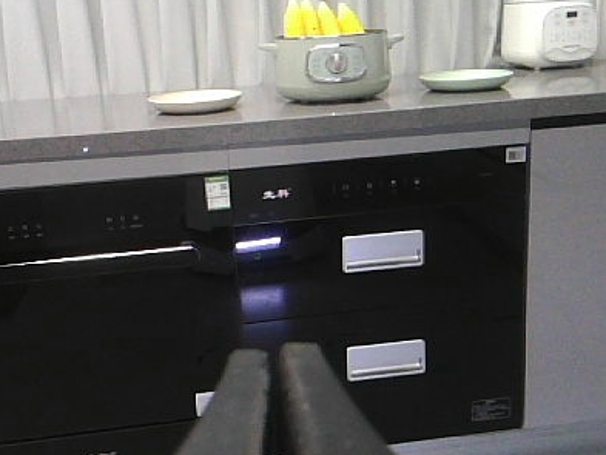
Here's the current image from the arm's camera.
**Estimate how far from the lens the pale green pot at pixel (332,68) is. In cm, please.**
The pale green pot at pixel (332,68) sits about 150 cm away.

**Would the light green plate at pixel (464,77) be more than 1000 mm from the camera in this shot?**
Yep

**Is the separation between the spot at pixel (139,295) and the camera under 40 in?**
Nope

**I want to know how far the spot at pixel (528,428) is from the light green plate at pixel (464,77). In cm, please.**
~76 cm

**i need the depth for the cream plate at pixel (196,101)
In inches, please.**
Somewhere near 64 in.

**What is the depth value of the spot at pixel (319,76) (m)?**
It's 1.51 m away.

